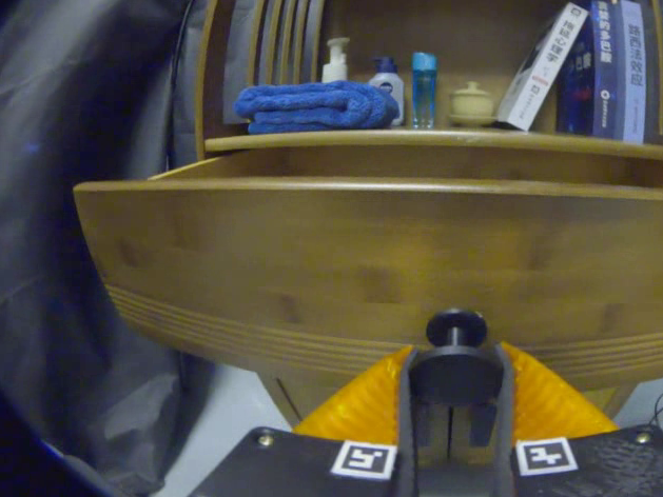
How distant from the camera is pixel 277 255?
0.166 metres

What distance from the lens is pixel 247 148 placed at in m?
0.370

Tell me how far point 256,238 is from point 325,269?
0.123 feet

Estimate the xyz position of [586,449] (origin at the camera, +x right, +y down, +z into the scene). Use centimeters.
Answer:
(5.3, 5.9, 5.3)

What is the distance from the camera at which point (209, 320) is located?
204mm

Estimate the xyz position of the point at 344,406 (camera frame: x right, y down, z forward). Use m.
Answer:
(0.000, 0.060, 0.106)

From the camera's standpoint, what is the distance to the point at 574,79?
0.377m

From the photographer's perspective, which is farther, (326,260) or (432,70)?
(432,70)

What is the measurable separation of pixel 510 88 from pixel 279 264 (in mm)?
556

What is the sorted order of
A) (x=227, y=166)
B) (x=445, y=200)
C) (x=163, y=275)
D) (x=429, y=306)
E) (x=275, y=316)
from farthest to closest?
(x=227, y=166), (x=163, y=275), (x=275, y=316), (x=429, y=306), (x=445, y=200)

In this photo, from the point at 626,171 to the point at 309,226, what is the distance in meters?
0.384

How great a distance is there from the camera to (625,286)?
0.117m

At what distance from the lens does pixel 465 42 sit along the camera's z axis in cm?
49.7

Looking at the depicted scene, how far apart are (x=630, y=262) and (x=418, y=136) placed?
0.215m

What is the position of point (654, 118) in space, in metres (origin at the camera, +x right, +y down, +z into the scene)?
(0.391, -0.194, 0.263)

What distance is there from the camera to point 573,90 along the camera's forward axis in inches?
15.25

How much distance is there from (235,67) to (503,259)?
2.583 ft

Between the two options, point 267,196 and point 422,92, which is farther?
point 422,92

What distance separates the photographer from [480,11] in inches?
18.06

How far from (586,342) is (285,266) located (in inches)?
6.19

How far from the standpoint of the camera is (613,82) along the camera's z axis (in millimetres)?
298

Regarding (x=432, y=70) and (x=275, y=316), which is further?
(x=432, y=70)

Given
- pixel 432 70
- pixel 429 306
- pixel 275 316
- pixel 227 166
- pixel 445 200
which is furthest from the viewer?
pixel 432 70
